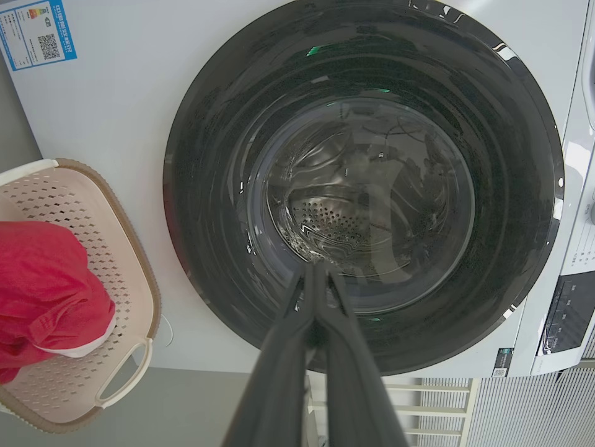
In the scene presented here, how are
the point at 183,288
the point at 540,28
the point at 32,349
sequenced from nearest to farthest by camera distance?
1. the point at 540,28
2. the point at 32,349
3. the point at 183,288

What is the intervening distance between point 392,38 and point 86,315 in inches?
17.49

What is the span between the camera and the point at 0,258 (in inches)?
11.36

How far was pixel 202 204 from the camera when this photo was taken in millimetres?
380

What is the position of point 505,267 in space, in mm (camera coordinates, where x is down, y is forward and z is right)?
(52, 337, 242)

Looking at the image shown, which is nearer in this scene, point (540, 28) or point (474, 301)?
point (540, 28)

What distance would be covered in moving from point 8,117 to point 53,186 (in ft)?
0.392

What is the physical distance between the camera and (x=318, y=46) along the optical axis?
11.17 inches

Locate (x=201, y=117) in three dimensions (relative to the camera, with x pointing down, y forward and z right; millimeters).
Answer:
(-115, 334, -104)

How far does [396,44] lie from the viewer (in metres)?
0.273

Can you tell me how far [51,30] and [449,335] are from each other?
0.610 metres

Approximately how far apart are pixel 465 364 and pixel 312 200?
33.6 cm

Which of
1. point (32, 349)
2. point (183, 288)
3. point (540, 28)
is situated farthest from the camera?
point (183, 288)

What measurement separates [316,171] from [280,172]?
4.7cm

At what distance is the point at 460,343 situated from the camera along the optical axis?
0.388 metres

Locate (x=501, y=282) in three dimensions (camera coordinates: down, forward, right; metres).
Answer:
(0.070, 0.343, 0.242)

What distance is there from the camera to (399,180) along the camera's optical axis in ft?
1.222

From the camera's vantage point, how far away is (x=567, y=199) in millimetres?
321

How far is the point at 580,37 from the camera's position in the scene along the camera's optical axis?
0.259 meters

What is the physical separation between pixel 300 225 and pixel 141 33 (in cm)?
28.8

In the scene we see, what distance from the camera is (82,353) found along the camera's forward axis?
39.3cm

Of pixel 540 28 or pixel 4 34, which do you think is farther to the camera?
pixel 4 34

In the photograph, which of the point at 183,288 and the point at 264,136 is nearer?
the point at 264,136
